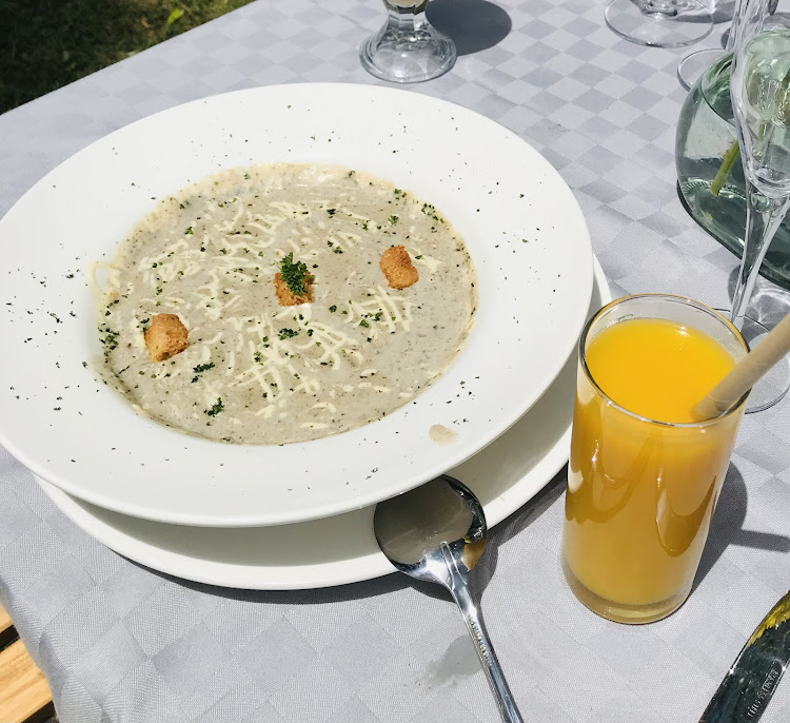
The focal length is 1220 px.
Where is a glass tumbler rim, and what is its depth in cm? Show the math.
Pixel: (629, 411)
Opposite edges: (583, 329), (747, 396)
Apparent size = √((747 − 583)² + (396 − 329)²) = 177 px
True size ≈ 6.5 cm
Distance = focal length × true size / apparent size = 1220 × 6.5 / 177 = 44.8 cm
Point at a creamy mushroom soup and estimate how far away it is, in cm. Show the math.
Pixel: (251, 323)
Opposite edges: (99, 329), (475, 275)
Apparent size = √((475 − 99)² + (329 − 275)²) = 380 px
True size ≈ 19.1 cm
Distance = focal length × true size / apparent size = 1220 × 19.1 / 380 = 61.3 cm
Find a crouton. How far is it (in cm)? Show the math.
Pixel: (165, 337)
Opposite edges: (156, 360), (175, 314)
Apparent size = √((175 − 156)² + (360 − 314)²) = 50 px
True size ≈ 2.4 cm
Distance = focal length × true size / apparent size = 1220 × 2.4 / 50 = 58.6 cm
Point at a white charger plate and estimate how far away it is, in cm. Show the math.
Pixel: (342, 531)
Opposite edges: (119, 552), (570, 434)
Apparent size = √((570 − 119)² + (552 − 434)²) = 466 px
True size ≈ 19.1 cm
Distance = focal length × true size / apparent size = 1220 × 19.1 / 466 = 50.0 cm
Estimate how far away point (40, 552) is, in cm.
52.1
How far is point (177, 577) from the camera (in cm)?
49.8
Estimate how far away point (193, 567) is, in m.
0.488
